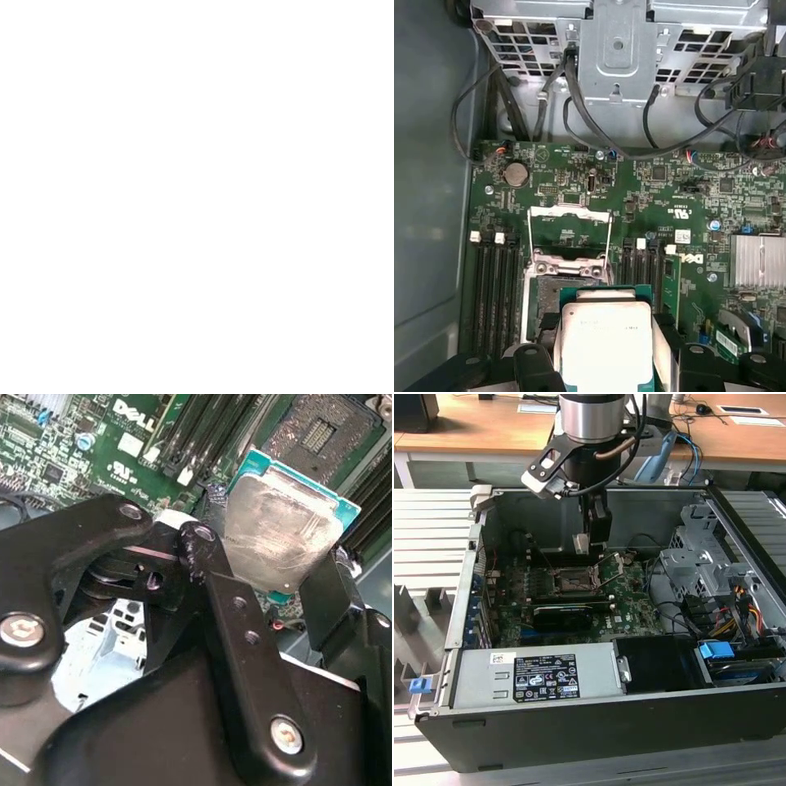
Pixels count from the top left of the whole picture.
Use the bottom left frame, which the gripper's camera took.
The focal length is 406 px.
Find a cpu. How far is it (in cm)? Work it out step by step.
Pixel: (282, 529)
Endpoints: (227, 500), (323, 556)
Size in the image = sqrt((323 - 227)^2 + (556 - 500)^2) = 111 px
Physical size ≈ 4.1 cm
Depth = focal length * physical size / size in the image = 406 * 4.1 / 111 = 15.0 cm
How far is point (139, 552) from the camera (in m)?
0.102
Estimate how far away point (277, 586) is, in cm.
15.8
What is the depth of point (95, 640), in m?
0.303
